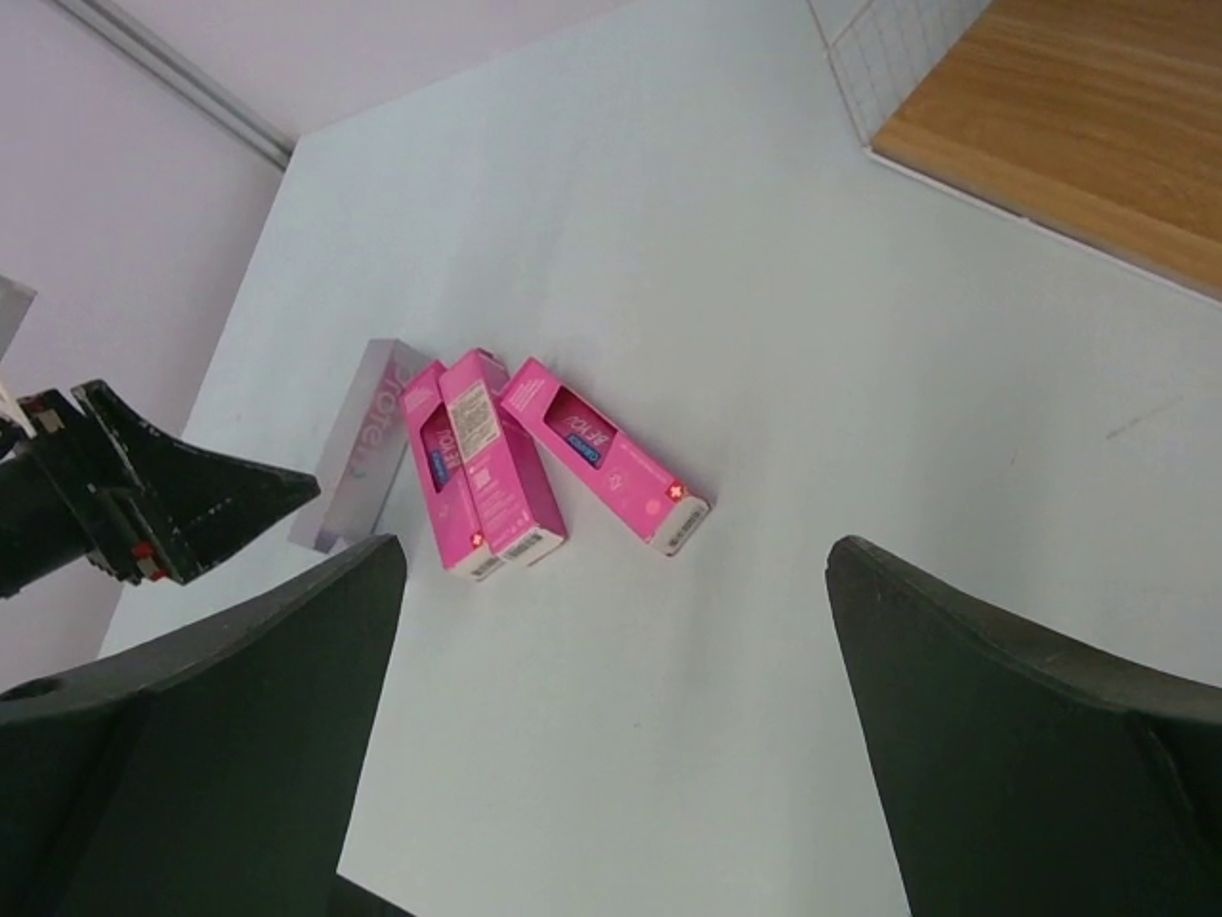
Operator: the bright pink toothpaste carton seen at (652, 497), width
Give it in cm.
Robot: 3.5
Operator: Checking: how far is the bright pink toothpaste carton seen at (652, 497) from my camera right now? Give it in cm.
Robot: 40.1
